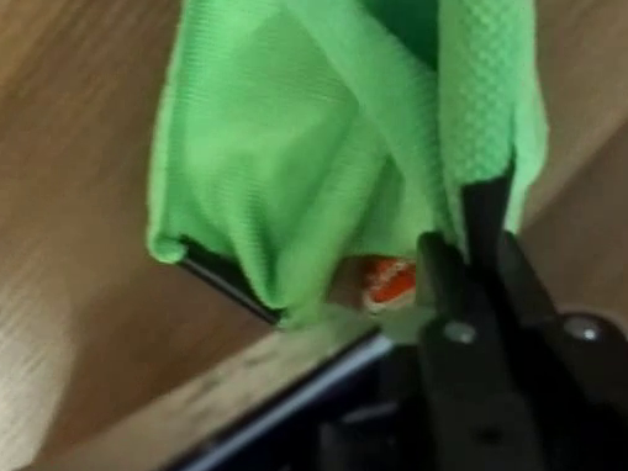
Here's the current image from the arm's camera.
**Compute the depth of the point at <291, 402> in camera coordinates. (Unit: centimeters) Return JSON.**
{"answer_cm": 11.2}

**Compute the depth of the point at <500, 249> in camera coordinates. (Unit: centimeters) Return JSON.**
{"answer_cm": 15.7}

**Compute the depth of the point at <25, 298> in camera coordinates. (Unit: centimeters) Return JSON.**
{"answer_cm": 34.4}

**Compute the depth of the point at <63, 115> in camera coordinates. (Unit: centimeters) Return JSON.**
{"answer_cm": 31.2}

